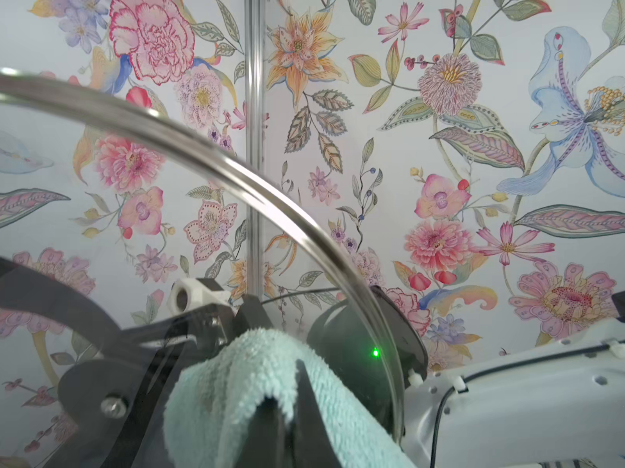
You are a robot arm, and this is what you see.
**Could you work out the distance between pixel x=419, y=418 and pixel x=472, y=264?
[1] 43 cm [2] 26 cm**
[1]

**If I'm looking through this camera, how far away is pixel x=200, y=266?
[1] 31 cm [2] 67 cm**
[2]

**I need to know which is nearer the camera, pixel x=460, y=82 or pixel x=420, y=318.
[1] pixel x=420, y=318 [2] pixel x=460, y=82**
[2]

